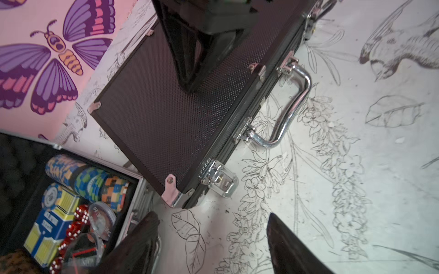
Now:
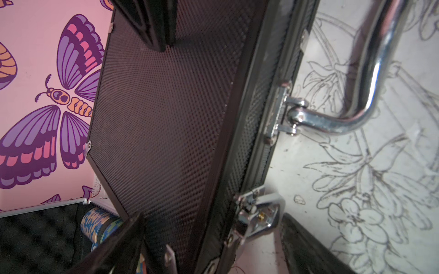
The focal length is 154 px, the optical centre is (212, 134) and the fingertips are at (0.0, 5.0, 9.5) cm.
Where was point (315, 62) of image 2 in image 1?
[261, 112]
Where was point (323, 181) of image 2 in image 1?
[248, 168]
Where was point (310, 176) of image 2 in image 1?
[243, 165]
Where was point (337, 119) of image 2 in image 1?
[265, 141]
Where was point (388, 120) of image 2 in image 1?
[278, 148]
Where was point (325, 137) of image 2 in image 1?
[255, 148]
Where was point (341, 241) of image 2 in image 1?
[247, 196]
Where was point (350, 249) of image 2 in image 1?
[249, 200]
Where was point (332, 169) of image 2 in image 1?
[253, 163]
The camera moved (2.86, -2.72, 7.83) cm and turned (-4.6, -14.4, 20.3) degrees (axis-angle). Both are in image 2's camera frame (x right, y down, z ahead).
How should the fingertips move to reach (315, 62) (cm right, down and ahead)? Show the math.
Same point in image 1: (261, 112)
Lens distortion: small
Corrected for the turn = (261, 112) rotated by (4.6, 14.4, -20.3) degrees = (294, 71)
Shift in x = 294 - 315 = -21 px
Pixels from centre = 294 - 212 = 82 px
Depth = (focal length * move right - pixels from centre * move ahead) / shift = (154 * 2.86 - 82 * 7.83) / (-21) = (440.44 - 642.06) / (-21) = -201.62 / (-21) = 9.6 cm
Right of the camera ~ 6.5 cm
Down from the camera ~ -4.2 cm
From the fingertips = (right, down, depth) - fingertips = (6.5, -4.2, 9.6) - (0.0, 5.0, 9.5) = (6.5, -9.2, 0.1) cm
Between the fingers? no
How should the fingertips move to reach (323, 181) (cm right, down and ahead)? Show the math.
Same point in image 1: (248, 168)
Lens distortion: small
Corrected for the turn = (248, 168) rotated by (4.6, 14.4, -20.3) degrees = (300, 135)
Shift in y = 135 - 181 = -46 px
Pixels from centre = 135 - 134 = 1 px
Depth = (focal length * move down - pixels from centre * move ahead) / shift = (154 * (-2.72) - 1 * 7.83) / (-46) = (-418.88 - 7.83) / (-46) = -426.71 / (-46) = 9.3 cm
Right of the camera = (x - centre x) * depth / focal length = (323 - 212) * 9.3 / 154 = 6.7 cm
Down from the camera = (y - centre y) * depth / focal length = (181 - 134) * 9.3 / 154 = 2.8 cm
From the fingertips = (right, down, depth) - fingertips = (6.7, 2.8, 9.3) - (0.0, 5.0, 9.5) = (6.7, -2.2, -0.2) cm
Between the fingers? no
